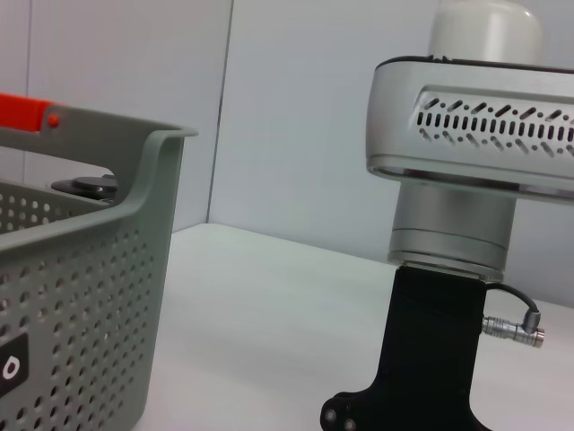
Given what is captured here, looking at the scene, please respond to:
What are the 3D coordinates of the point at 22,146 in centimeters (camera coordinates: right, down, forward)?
(-18.4, -5.2, 39.3)

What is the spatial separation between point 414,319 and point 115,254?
0.15 metres

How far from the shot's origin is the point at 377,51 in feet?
2.60

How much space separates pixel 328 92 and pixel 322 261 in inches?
10.02

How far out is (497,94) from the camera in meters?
0.21

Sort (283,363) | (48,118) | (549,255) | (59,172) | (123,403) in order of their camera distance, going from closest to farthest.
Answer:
(123,403) < (48,118) < (283,363) < (59,172) < (549,255)

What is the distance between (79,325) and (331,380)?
251mm

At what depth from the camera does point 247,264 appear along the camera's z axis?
2.340 feet

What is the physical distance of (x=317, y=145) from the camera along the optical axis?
839 millimetres

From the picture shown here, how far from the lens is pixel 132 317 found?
0.995 feet

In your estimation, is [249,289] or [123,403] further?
[249,289]

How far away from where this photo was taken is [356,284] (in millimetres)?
700

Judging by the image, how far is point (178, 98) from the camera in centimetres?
75.3

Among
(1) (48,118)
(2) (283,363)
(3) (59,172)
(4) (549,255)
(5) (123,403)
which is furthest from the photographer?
(4) (549,255)

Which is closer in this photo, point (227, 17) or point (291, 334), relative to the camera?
point (291, 334)

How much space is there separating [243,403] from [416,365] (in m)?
0.18

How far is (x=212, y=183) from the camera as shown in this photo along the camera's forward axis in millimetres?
896

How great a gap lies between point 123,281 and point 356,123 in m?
0.59

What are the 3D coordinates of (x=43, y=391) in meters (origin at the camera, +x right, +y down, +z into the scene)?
(-0.102, 0.074, 0.237)

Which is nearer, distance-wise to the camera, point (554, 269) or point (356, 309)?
point (356, 309)

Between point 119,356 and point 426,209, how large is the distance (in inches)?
7.05

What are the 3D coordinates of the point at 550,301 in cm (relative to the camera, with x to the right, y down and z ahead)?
(38.3, 11.7, 78.6)

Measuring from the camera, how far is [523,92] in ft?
0.67
